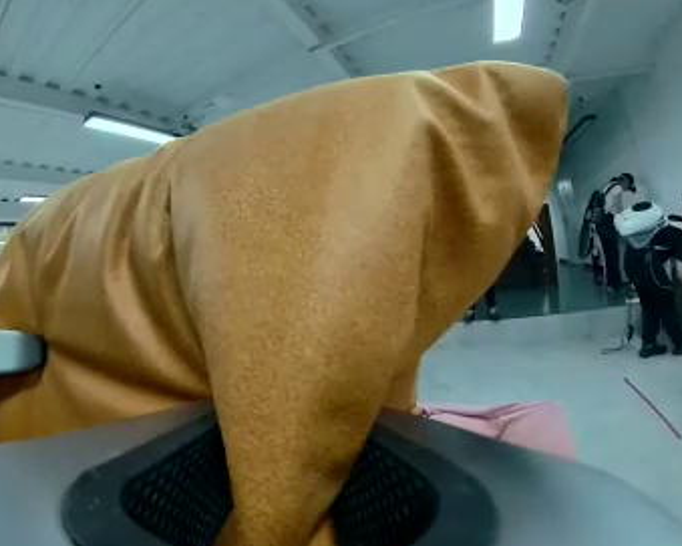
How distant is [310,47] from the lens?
1794mm

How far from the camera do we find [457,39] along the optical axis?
7.061 feet

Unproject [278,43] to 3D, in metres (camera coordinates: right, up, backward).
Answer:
(-0.422, 1.757, -1.916)

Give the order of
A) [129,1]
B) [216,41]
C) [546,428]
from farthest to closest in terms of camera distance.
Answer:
[216,41] > [129,1] > [546,428]

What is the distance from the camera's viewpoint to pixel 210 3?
135.1cm

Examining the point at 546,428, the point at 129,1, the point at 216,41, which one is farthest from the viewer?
the point at 216,41

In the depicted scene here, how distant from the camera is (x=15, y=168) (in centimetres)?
229.0

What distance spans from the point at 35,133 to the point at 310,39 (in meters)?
2.932

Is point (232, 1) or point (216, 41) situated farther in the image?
point (216, 41)

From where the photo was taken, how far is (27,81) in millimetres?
1288

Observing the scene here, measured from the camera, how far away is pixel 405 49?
2.245 metres

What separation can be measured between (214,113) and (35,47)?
177.4 centimetres

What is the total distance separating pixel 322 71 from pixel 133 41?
1618 mm

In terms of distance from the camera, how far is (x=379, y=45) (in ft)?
7.068

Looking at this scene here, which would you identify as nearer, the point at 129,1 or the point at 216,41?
the point at 129,1

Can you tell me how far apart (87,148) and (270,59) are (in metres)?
2.449

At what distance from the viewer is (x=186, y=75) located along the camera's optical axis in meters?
1.999

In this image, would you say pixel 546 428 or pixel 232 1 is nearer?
pixel 546 428

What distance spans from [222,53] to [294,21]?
74.5 centimetres

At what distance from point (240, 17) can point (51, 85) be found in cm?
166.3

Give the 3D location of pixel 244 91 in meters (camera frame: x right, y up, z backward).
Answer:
(-0.868, 1.711, -2.460)

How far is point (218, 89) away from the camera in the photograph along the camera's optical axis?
2332 mm

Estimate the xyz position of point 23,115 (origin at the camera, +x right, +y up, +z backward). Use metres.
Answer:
(-2.864, 1.415, -1.630)
